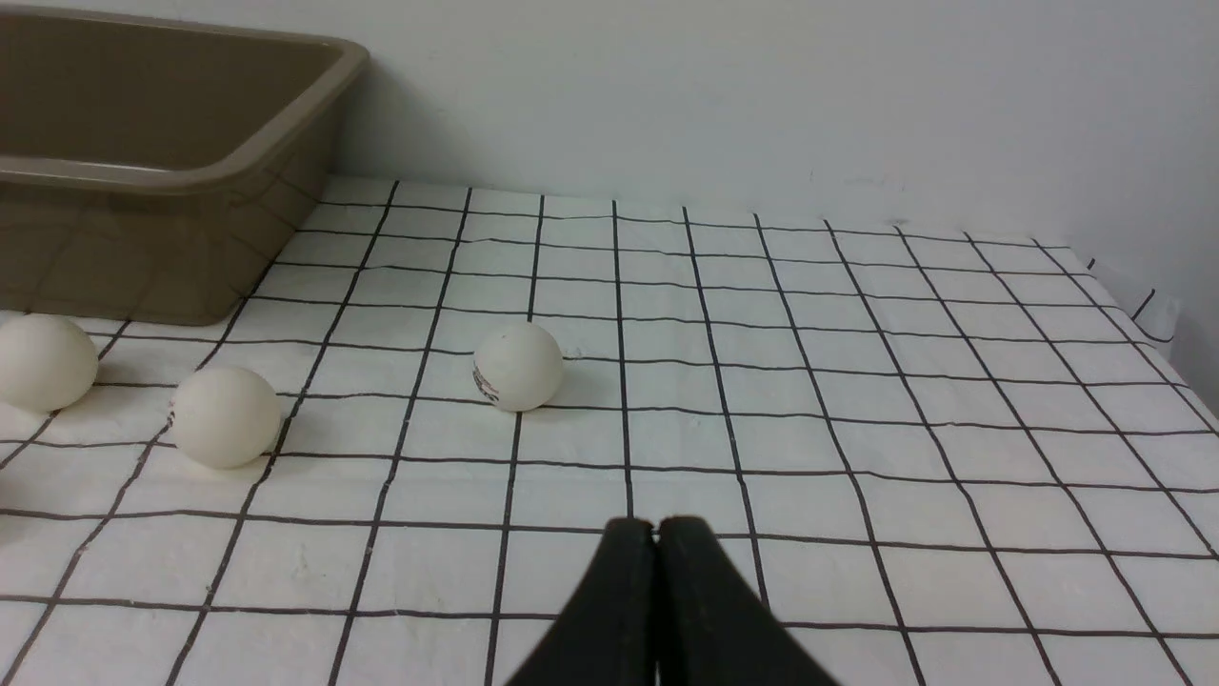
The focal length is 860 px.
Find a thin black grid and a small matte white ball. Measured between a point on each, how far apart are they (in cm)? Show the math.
Thin black grid: pixel (1043, 654), depth ≈ 30.4 cm
Small matte white ball: pixel (226, 403), depth ≈ 32.9 cm
Difference in the image plane ≈ 31.0 cm
Depth difference = 32.9 - 30.4 = 2.5 cm
Distance = √(difference in the image plane² + depth difference²) = √(31.0² + 2.5²) = 31.1 cm
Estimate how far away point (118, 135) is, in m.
0.546
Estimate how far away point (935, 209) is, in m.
0.585
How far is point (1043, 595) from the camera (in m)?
0.326
